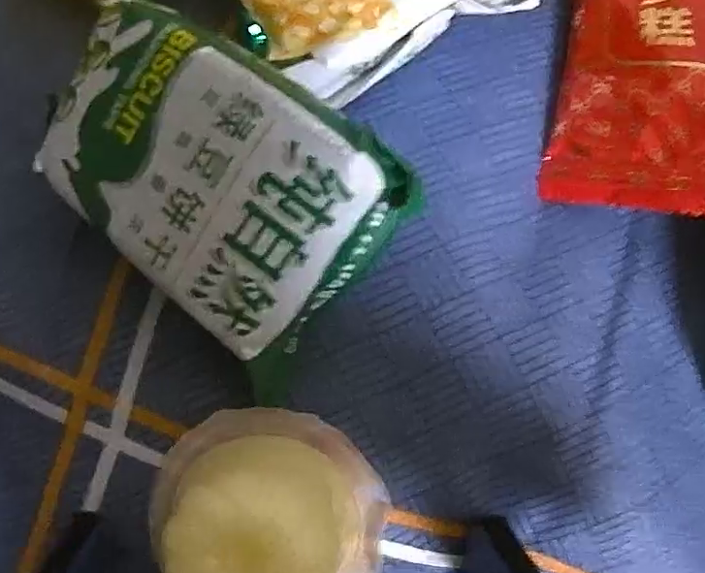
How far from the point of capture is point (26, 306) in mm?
134

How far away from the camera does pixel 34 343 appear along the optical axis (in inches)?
5.23

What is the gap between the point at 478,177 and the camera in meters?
0.14

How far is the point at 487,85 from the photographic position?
0.15m

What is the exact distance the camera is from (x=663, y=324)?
5.41 inches
